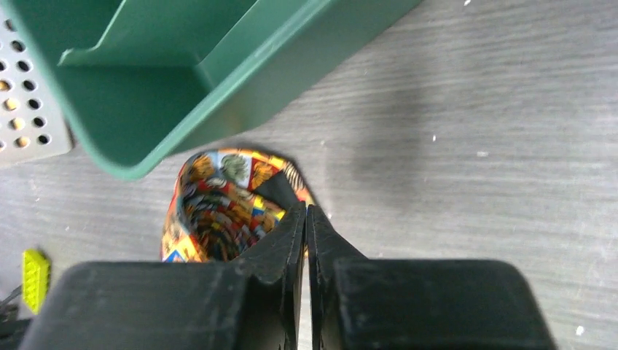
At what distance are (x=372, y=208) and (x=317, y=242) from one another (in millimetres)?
83

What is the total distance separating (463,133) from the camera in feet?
0.467

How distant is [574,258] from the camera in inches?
5.32

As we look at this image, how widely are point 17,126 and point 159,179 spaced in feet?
0.403

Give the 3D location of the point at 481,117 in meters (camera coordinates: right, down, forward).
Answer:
(0.075, -0.026, 0.138)

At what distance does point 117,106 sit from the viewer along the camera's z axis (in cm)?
14.5

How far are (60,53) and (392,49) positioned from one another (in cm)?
14.7

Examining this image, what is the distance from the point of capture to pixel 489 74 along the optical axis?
0.434 ft

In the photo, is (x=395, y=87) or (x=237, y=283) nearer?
(x=237, y=283)

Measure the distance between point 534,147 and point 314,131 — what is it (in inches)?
4.06

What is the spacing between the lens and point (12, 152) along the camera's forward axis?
0.248m

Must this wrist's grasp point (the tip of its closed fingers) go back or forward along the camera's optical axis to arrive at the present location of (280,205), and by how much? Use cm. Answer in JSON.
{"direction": "forward", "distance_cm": 4.2}

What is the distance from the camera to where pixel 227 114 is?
0.123m

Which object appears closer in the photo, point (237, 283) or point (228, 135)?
point (237, 283)

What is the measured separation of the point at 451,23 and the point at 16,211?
50.5 cm

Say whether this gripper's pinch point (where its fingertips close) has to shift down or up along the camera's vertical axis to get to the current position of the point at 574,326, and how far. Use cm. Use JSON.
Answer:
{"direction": "down", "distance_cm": 5.1}

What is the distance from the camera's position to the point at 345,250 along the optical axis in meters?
0.091

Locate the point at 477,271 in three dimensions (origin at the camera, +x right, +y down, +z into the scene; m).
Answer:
(0.018, 0.010, 0.034)

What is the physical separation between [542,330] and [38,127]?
0.347 meters

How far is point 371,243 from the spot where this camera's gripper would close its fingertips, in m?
0.051

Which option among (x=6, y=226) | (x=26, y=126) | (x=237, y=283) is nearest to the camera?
(x=237, y=283)

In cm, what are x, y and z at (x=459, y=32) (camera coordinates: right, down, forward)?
(6.3, -6.1, 13.3)

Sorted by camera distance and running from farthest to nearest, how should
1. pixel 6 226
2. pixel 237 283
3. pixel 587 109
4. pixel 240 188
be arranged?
1. pixel 6 226
2. pixel 240 188
3. pixel 587 109
4. pixel 237 283

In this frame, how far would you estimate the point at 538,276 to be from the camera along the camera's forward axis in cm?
14.3

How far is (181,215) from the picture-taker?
0.550 feet

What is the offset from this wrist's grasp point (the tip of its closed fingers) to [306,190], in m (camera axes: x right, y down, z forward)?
(0.001, -0.008, 0.036)

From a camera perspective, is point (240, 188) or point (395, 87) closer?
point (395, 87)
